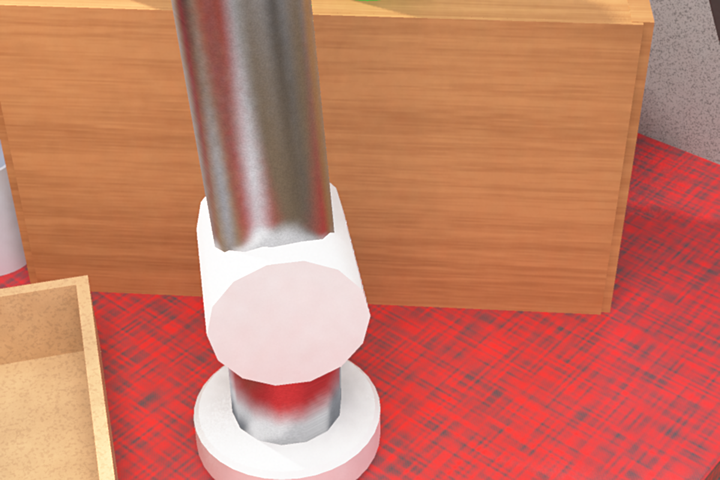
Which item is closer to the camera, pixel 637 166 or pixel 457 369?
pixel 457 369

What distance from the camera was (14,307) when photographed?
102.1cm

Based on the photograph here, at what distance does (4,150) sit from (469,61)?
1.301ft

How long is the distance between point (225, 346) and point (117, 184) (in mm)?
271

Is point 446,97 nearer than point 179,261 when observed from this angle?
Yes

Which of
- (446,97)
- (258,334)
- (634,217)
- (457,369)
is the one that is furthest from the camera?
(634,217)

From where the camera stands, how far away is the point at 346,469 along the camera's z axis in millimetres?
931

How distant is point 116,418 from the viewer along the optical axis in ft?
3.299

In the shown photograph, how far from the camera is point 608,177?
3.334ft

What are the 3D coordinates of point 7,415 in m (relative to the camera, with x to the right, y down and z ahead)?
(-0.283, 0.140, 1.005)

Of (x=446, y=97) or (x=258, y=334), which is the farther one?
(x=446, y=97)

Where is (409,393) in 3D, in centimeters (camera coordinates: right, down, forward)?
(4.1, 12.6, 102.7)

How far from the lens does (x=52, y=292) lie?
102.1 cm

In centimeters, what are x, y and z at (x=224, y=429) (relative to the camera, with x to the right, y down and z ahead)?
(-10.2, 14.3, 94.8)

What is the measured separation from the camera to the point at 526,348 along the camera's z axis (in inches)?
42.12

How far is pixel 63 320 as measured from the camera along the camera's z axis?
3.415 feet

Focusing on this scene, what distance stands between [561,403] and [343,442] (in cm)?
19.5

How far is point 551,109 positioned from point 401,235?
0.569ft

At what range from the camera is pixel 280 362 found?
860 mm

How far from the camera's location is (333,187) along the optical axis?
0.920m

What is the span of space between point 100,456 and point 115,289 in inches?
11.03

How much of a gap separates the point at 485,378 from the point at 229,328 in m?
0.288

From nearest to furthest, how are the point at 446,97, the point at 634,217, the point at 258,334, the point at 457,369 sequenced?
the point at 258,334, the point at 446,97, the point at 457,369, the point at 634,217
